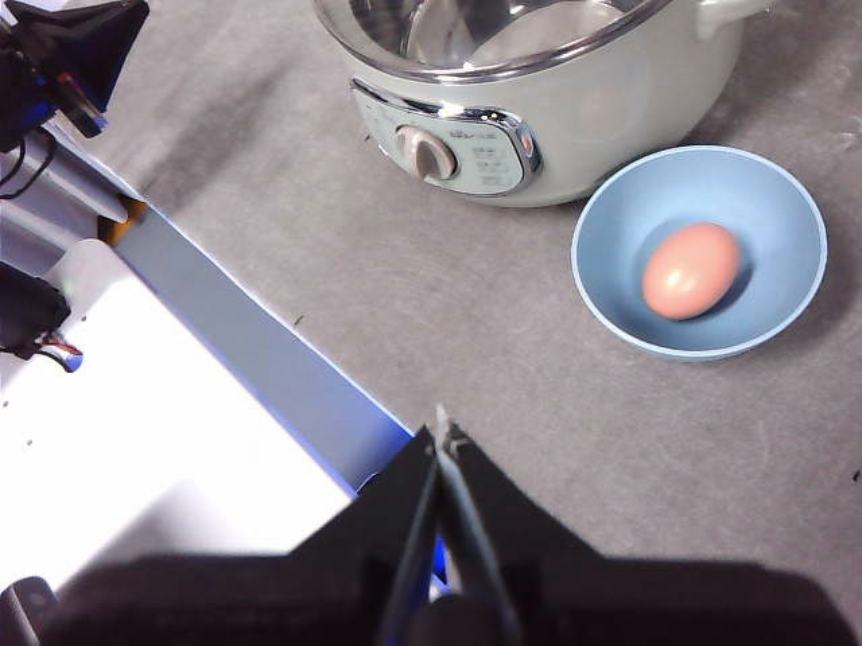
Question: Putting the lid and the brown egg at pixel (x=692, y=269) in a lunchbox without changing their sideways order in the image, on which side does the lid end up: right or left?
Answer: Left.

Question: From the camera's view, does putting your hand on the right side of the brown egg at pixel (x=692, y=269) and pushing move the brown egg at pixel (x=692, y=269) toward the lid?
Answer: Yes.

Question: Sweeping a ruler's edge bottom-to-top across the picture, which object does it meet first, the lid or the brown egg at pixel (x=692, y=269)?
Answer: The brown egg.

